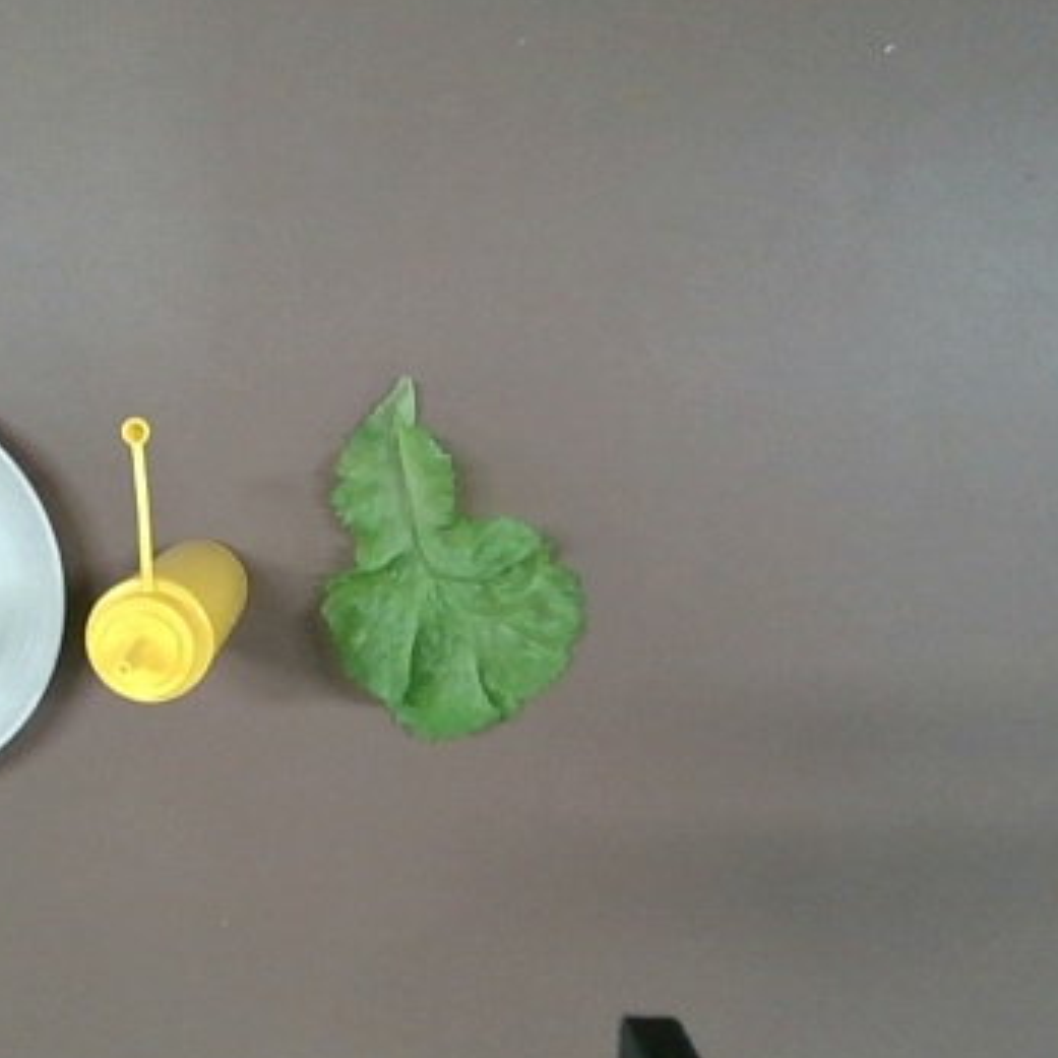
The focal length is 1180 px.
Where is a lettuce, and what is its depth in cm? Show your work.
Pixel: (458, 611)
Edge pixels: (338, 478), (525, 699)
Apparent size = sqrt((525 - 338)**2 + (699 - 478)**2) = 289 px
Actual size ~ 14.1 cm
Distance = focal length * actual size / apparent size = 1180 * 14.1 / 289 = 57.6 cm
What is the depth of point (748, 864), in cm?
60.0
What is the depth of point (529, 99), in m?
0.539
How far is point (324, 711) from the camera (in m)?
0.590
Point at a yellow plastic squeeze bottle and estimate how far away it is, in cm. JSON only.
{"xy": [153, 638], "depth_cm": 42.7}
